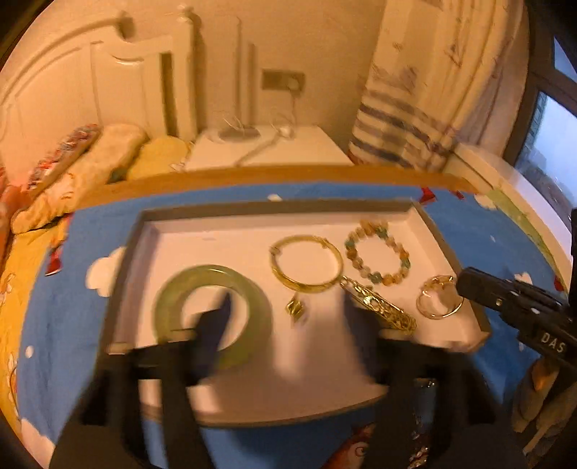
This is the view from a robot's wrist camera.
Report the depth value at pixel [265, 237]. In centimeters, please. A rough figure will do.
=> 20
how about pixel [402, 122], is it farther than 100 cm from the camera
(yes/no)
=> no
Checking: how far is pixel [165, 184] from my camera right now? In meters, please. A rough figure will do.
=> 0.26
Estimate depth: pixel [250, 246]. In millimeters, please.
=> 196
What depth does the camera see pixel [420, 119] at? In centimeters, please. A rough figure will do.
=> 54
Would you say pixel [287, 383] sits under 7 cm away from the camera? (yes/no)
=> no
